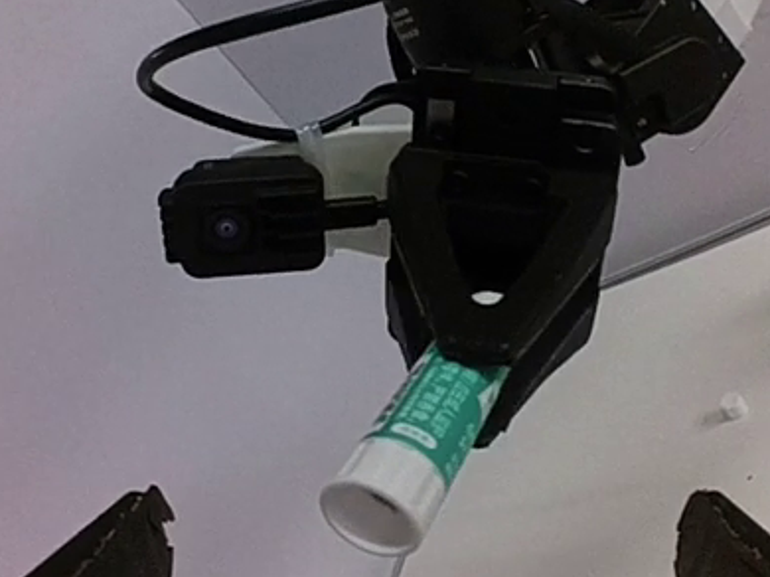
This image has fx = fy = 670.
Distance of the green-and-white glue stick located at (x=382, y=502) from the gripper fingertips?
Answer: Distance is 0.5 in.
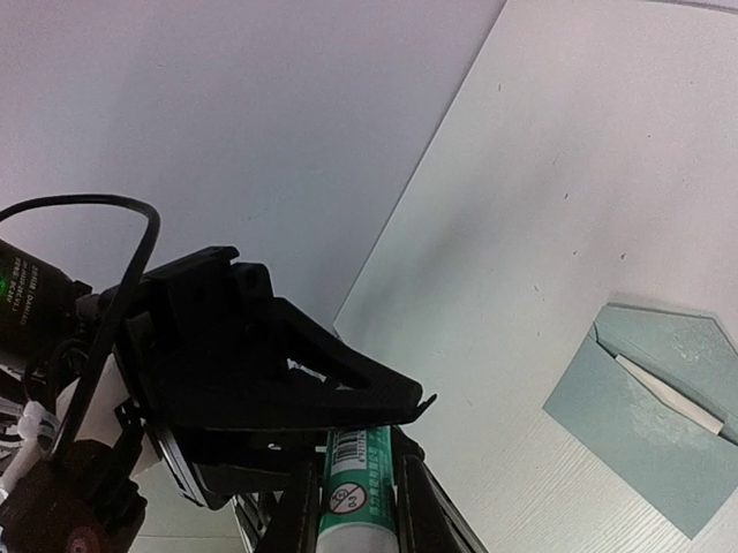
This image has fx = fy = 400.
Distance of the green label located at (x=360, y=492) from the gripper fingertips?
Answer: Distance is 0.4 in.
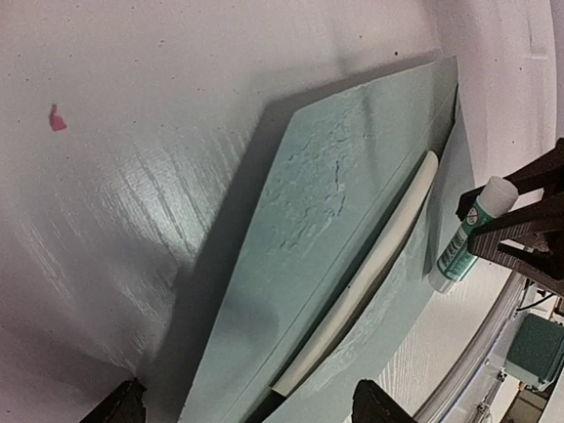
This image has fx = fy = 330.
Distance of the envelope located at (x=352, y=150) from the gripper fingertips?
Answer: Distance is 3.6 in.
